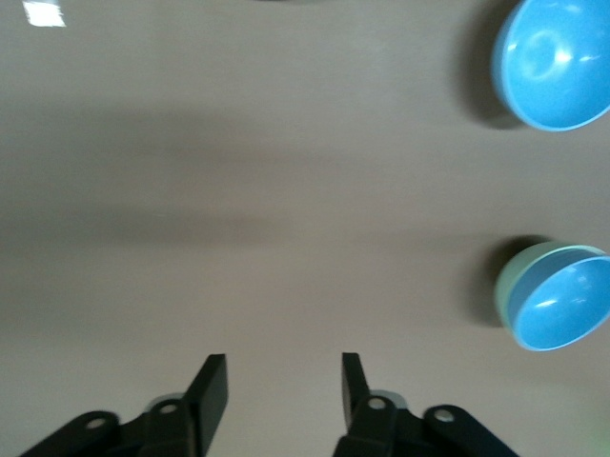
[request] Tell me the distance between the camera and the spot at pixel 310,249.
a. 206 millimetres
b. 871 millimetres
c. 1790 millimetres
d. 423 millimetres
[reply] d
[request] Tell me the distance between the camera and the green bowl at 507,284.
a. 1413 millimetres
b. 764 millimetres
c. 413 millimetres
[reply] c
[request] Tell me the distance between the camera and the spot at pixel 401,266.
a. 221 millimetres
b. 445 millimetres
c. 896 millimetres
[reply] b
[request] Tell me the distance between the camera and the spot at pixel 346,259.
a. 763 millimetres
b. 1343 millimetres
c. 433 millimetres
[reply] c
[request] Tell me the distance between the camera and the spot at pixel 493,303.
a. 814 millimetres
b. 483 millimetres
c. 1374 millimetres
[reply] b
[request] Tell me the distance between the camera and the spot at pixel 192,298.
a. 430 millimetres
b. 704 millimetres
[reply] a
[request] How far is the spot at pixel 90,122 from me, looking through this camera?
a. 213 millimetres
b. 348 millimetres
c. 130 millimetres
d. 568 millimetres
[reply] b
